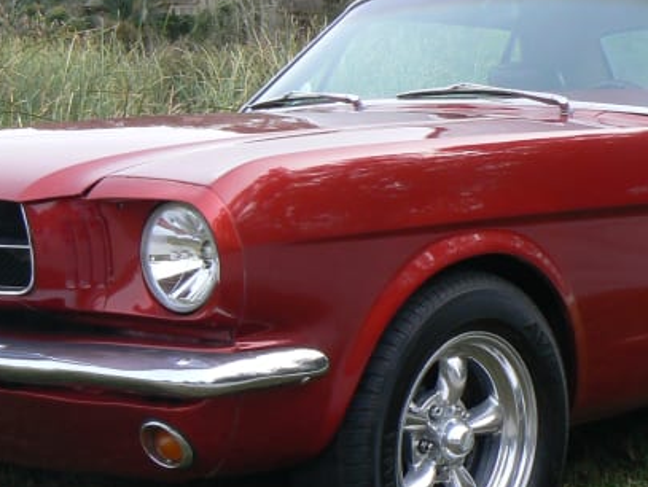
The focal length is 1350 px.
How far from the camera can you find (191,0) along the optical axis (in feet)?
57.7

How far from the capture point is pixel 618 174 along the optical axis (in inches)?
135

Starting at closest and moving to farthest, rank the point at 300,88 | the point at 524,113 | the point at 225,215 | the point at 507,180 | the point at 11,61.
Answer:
the point at 225,215, the point at 507,180, the point at 524,113, the point at 300,88, the point at 11,61

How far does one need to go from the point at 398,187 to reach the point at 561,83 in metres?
1.22

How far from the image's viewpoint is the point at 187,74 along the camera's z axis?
30.9 ft

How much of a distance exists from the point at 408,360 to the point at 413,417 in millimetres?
231

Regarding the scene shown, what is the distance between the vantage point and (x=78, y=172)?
112 inches

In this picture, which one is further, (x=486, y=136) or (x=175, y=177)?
(x=486, y=136)

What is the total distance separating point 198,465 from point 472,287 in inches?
29.9

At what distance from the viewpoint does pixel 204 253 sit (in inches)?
106

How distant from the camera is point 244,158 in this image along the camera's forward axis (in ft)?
9.22

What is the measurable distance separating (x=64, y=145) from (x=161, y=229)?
543 millimetres

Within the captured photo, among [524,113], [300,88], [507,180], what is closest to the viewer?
[507,180]

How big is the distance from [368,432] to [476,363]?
0.48 meters

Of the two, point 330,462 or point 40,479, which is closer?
point 330,462

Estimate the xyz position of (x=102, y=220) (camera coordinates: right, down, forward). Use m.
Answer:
(-0.45, -0.05, 2.77)

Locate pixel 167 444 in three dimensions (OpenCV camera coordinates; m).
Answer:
(-0.31, 0.41, 2.75)

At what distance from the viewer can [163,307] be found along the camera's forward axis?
272cm

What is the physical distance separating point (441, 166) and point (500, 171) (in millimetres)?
186

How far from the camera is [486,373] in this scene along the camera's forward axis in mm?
3281

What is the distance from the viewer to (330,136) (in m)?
3.14

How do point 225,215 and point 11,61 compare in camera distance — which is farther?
point 11,61

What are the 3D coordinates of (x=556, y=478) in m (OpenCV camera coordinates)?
(0.58, 0.59, 3.34)
